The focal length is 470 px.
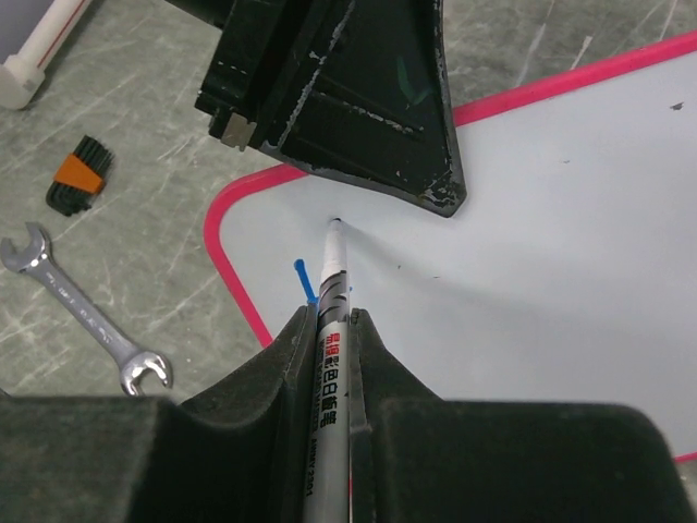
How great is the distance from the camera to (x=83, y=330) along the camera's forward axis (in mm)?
424

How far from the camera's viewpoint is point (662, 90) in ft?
0.547

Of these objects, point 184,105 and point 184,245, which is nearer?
point 184,245

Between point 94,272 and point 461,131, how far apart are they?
0.386m

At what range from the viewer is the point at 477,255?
0.658 ft

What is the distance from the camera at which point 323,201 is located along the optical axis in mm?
180

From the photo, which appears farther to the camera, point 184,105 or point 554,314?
point 184,105

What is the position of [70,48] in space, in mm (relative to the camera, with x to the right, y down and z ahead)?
(-295, -226, 498)

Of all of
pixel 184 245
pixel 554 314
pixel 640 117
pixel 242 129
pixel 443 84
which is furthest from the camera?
pixel 184 245

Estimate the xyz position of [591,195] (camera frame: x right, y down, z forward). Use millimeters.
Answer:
(98, -27, 189)

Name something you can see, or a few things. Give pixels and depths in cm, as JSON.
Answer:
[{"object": "grey marker", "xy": [331, 286], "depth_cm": 15.2}, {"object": "orange-and-black clip", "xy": [78, 174], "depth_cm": 45.0}]

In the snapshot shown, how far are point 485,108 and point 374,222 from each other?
58 millimetres

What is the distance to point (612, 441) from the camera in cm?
3.2

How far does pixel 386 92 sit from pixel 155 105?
0.393m

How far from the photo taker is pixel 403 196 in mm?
171

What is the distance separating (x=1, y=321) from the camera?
439 millimetres

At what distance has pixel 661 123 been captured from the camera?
0.571ft

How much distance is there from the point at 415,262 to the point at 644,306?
12.2cm
